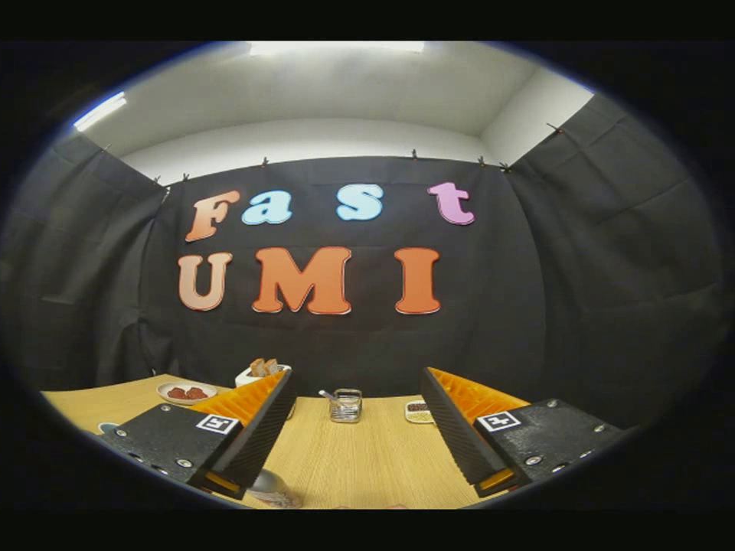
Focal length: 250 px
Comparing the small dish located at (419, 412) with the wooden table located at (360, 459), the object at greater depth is the small dish.
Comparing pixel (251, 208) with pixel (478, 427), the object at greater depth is pixel (251, 208).
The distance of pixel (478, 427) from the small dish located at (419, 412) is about 68.8 centimeters.
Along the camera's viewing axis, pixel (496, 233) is 93.9 centimeters out.
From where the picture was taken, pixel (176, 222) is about 97.1 centimeters away.
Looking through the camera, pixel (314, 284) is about 89.0 centimeters away.
